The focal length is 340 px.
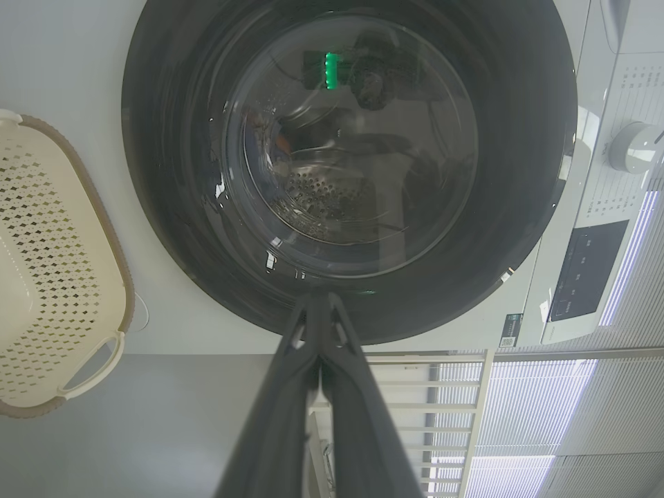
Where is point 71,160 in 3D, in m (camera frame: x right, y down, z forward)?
(-0.321, -0.109, 0.408)

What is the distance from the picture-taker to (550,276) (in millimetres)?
459

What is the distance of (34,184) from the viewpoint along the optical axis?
0.416 m

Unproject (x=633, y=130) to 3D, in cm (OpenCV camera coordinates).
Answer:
(33.7, -13.3, 36.9)

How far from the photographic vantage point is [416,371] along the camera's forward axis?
1858 mm

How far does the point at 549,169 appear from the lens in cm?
35.5

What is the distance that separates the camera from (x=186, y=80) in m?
0.350

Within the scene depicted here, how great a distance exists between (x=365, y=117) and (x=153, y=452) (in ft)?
2.623

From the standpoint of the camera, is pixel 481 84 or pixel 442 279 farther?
pixel 442 279

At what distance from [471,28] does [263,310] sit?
40.1 cm

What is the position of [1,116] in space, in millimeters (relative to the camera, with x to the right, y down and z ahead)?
(-324, -131, 318)

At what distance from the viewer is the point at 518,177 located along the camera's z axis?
36.8 cm

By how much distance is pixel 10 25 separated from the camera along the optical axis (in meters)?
0.357

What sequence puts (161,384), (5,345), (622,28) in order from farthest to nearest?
(161,384)
(5,345)
(622,28)

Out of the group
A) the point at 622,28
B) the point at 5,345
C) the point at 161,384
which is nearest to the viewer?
the point at 622,28

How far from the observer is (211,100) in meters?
0.370

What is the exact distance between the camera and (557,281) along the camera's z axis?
1.518ft

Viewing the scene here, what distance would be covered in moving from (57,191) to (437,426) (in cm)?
220.2

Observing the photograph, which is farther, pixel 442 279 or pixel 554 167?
pixel 442 279

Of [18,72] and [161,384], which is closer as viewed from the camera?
[18,72]

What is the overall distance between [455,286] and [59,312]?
55.8cm

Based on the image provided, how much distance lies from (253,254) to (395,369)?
5.305 ft

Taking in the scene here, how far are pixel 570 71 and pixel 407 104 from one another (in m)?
0.157
